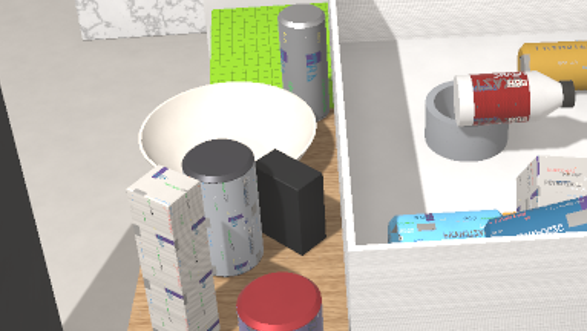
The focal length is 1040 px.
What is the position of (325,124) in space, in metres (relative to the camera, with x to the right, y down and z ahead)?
(0.038, -0.047, 1.219)

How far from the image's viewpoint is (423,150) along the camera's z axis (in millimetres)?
1164

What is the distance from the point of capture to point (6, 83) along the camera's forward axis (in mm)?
2512

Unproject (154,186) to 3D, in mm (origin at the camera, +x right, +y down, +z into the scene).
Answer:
(-111, 16, 863)

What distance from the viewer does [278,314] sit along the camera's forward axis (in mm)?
808

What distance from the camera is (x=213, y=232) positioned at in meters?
0.986

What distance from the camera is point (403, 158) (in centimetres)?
115.5

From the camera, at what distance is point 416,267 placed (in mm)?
800

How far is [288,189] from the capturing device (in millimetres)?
1000

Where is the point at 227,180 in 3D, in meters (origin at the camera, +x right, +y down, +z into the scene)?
(-0.058, 0.013, 0.952)

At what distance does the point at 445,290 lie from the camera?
815 millimetres

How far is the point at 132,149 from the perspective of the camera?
2273 millimetres
